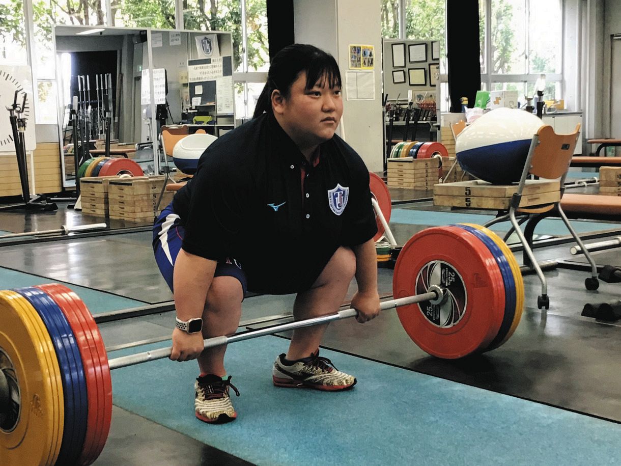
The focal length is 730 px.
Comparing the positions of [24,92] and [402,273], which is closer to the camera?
[402,273]

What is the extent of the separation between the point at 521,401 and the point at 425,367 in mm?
369

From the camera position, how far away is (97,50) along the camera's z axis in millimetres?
9016

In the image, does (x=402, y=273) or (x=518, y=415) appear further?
(x=402, y=273)

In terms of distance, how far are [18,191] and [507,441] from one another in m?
8.28

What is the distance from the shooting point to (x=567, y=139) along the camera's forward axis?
3139 millimetres

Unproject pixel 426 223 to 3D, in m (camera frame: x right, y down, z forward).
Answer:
(0.91, -0.07, 5.73)

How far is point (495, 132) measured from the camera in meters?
3.14

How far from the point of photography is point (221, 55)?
10039 mm

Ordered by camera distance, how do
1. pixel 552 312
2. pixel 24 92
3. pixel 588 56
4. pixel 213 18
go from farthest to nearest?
pixel 588 56
pixel 213 18
pixel 24 92
pixel 552 312

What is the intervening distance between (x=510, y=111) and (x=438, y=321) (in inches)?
53.7

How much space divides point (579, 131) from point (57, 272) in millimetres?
2847

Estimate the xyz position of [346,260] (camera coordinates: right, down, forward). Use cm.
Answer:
(10, 8, 202)

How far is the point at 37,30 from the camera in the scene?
8883 mm

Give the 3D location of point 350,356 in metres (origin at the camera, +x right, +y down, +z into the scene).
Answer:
(0.13, 0.41, 2.42)

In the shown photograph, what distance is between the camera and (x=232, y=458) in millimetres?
1646

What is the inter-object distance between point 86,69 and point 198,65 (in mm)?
1557

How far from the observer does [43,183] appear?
9031 millimetres

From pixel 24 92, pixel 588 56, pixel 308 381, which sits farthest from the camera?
pixel 588 56

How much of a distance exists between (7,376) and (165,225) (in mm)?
643

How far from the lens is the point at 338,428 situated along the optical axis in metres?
1.82

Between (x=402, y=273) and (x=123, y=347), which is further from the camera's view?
(x=402, y=273)

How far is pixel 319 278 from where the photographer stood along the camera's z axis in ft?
6.66
